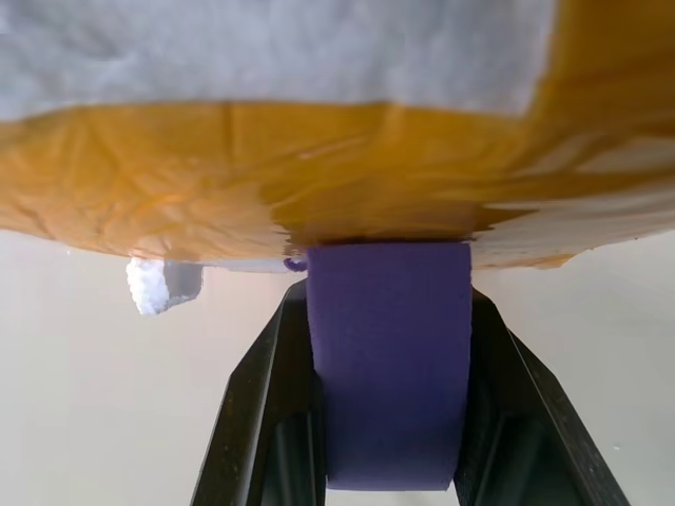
Operator: Along the viewing direction, how far away is the purple strap seen at x=389, y=359? Answer in mm. No need to be exact. Number only.
Robot: 62
Operator: I'd like to know how much farther point x=471, y=464 is than point x=60, y=135 from where the camera is. Answer in mm. No need to be exact. Number only.
Robot: 21
Operator: Can you estimate how far point x=517, y=380 is from the purple strap seen at x=389, y=359? Answer in mm. No need to be exact. Number only.
Robot: 19
Operator: Find the real distance, not the image one, between point x=471, y=464 and point x=254, y=370. Answer in mm. No need to be exact. Number only.
Robot: 37
